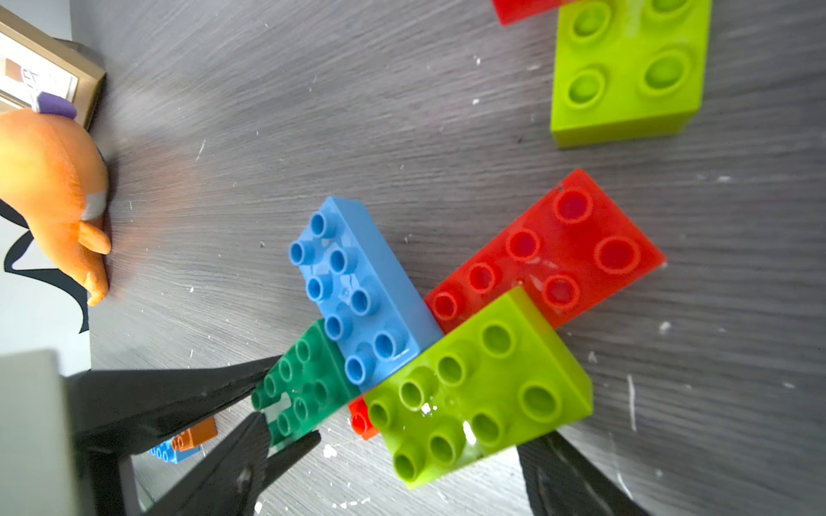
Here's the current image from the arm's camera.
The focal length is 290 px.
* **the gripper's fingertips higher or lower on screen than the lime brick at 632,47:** lower
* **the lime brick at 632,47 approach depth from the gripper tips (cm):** 3
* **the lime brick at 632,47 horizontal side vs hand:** right
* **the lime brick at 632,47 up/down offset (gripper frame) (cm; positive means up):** 10
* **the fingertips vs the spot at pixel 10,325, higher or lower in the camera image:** lower
